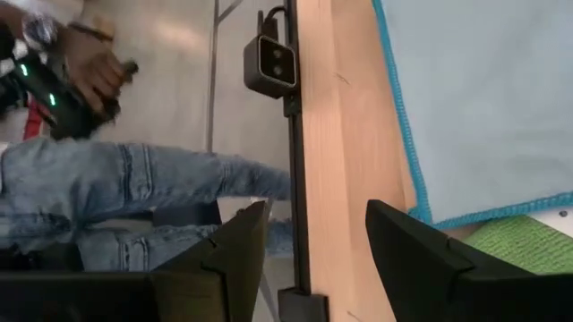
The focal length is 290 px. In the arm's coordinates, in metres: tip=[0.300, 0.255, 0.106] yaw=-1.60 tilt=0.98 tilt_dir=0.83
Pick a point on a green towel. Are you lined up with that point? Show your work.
Green towel: pixel (514, 238)
Going straight down, the gripper lands at: (438, 216)
Offset right in the image ≈ 0.039 m
Offset up in the image ≈ -0.013 m
Image right, in the arm's axes = (cos(yaw), sin(yaw)) = (cos(-1.60), sin(-1.60)) = (-0.029, -1.000)
Image up, in the arm's axes = (-sin(yaw), cos(yaw)) = (1.000, -0.029)
Move = offset right × image right + offset up × image up = 0.039 × (-0.029, -1.000) + (-0.013) × (1.000, -0.029) = (-0.014, -0.039) m
New position = tip + move = (0.300, 0.255) + (-0.014, -0.039) = (0.286, 0.216) m
Length of the move = √((-0.014)² + (-0.039)²) = 0.041 m
Lined up (within 0.02 m)? 0.041 ≥ 0.02, so no
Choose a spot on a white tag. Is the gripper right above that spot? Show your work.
White tag: pixel (556, 218)
Going straight down, the gripper lands at: (438, 216)
Offset right in the image ≈ 0.056 m
Offset up in the image ≈ -0.002 m
Image right, in the arm's axes = (cos(yaw), sin(yaw)) = (cos(-1.60), sin(-1.60)) = (-0.029, -1.000)
Image up, in the arm's axes = (-sin(yaw), cos(yaw)) = (1.000, -0.029)
Move = offset right × image right + offset up × image up = 0.056 × (-0.029, -1.000) + (-0.002) × (1.000, -0.029) = (-0.004, -0.056) m
New position = tip + move = (0.300, 0.255) + (-0.004, -0.056) = (0.296, 0.199) m
Length of the move = √((-0.004)² + (-0.056)²) = 0.056 m
Lined up (within 0.02 m)? 0.056 ≥ 0.02, so no
